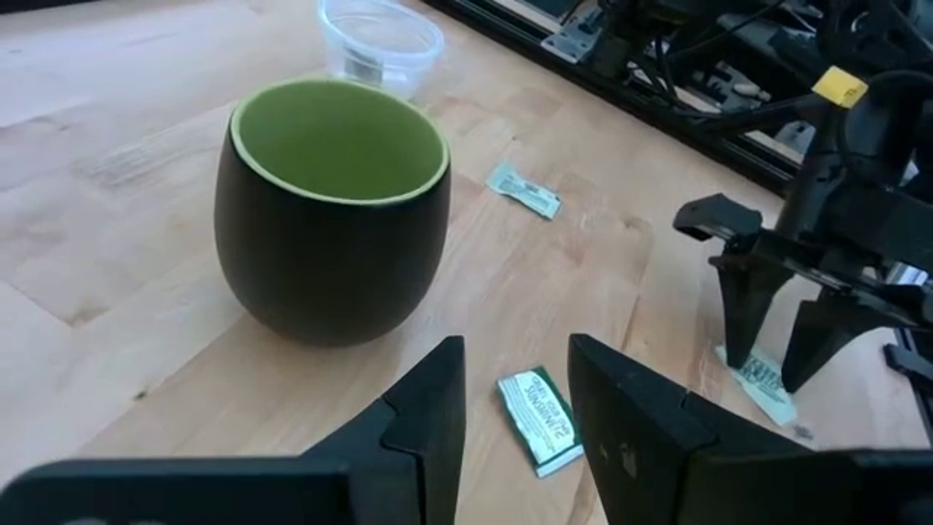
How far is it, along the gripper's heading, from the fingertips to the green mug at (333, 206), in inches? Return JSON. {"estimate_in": 2.5}
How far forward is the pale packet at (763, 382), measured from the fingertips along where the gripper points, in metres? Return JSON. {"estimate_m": 0.183}
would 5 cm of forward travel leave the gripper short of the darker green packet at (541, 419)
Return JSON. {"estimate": true}
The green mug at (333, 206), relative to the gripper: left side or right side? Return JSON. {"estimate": "left"}
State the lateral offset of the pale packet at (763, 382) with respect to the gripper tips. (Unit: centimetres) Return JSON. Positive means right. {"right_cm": 19.3}
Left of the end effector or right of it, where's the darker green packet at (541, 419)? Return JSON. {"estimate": "right"}
